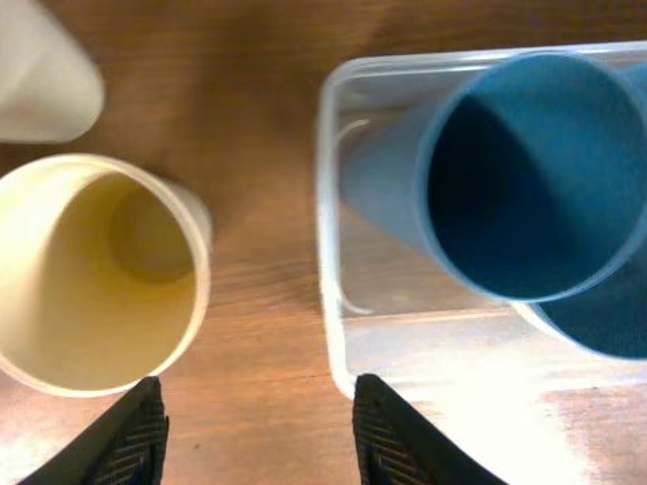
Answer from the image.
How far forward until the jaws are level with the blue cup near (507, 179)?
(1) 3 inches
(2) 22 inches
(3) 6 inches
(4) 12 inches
(3)
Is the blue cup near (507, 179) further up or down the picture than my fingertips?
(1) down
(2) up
(2)
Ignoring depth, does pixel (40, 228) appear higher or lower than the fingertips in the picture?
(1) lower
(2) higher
(2)
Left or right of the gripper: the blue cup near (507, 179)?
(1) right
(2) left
(1)
